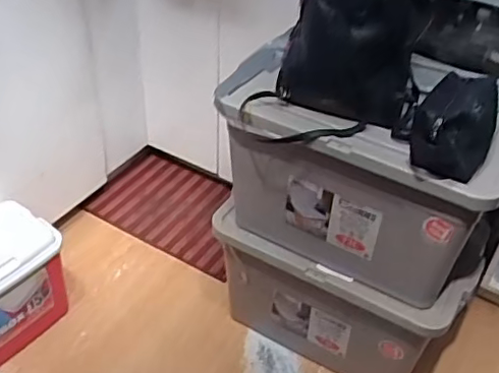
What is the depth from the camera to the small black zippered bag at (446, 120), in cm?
113.7
